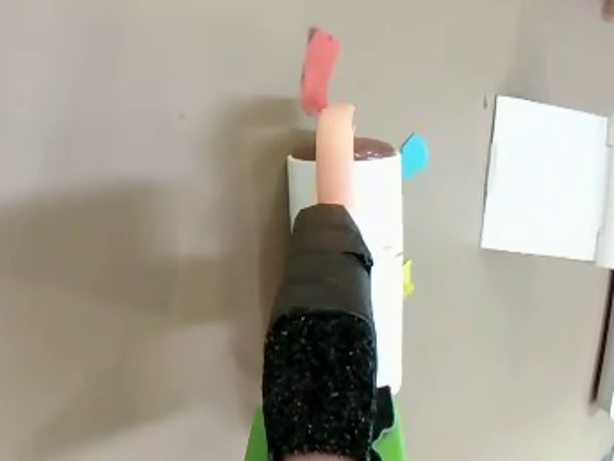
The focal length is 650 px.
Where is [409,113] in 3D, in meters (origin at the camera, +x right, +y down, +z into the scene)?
(0.054, -0.061, 0.334)

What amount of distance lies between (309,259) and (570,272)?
1.795 feet

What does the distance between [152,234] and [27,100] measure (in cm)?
6.4

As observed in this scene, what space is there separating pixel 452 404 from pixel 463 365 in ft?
0.091

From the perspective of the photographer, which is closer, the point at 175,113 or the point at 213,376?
the point at 175,113

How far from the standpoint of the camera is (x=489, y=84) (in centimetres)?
41.1

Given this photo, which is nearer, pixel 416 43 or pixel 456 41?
pixel 416 43

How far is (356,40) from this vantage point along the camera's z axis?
29.3 cm

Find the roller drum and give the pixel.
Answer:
(386, 313)

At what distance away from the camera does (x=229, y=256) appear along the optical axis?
0.246m

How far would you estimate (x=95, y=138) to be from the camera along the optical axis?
0.195 m

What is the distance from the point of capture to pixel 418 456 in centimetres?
39.4

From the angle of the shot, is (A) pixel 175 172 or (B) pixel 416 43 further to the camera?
(B) pixel 416 43

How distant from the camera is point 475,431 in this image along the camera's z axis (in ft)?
1.514

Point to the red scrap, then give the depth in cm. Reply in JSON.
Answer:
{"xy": [316, 72], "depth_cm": 27.3}

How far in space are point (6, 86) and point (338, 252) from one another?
11.1 centimetres

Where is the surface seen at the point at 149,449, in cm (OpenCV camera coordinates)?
(-5.7, 8.0, 22.4)

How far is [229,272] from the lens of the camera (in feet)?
0.812

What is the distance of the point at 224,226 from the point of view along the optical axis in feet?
0.795
